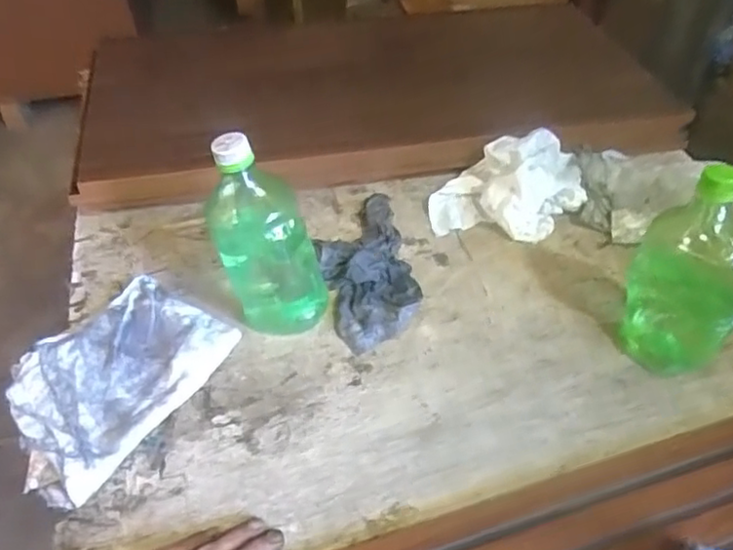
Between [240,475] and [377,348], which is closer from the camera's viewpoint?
[240,475]

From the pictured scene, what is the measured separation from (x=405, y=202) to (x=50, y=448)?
0.451m

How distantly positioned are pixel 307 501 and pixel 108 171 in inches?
16.91

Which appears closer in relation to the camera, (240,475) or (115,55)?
(240,475)

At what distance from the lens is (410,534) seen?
1.567ft

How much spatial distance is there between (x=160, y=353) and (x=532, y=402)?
34.2cm

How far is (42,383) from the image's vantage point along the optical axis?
1.868 feet

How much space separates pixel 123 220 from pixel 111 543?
1.258ft

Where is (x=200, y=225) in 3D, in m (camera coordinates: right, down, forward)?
(-0.191, -0.057, 0.738)

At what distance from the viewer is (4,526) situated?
129.3 centimetres

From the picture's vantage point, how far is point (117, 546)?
1.567 ft

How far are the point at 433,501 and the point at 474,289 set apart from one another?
9.45 inches

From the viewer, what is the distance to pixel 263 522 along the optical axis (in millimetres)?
488

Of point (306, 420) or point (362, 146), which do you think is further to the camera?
point (362, 146)

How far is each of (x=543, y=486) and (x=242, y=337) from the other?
299 mm

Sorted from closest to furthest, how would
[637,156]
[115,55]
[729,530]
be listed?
[729,530]
[637,156]
[115,55]

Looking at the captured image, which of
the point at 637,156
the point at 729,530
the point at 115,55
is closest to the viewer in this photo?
the point at 729,530

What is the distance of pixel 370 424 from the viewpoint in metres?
0.553

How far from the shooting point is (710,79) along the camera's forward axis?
1.658m

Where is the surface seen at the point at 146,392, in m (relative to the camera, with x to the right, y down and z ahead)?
(-0.194, 0.104, 0.568)

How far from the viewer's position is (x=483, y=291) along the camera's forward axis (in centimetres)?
67.0

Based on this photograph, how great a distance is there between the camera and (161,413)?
55.6 cm

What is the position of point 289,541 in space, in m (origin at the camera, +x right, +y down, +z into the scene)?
(-0.058, 0.201, 0.485)
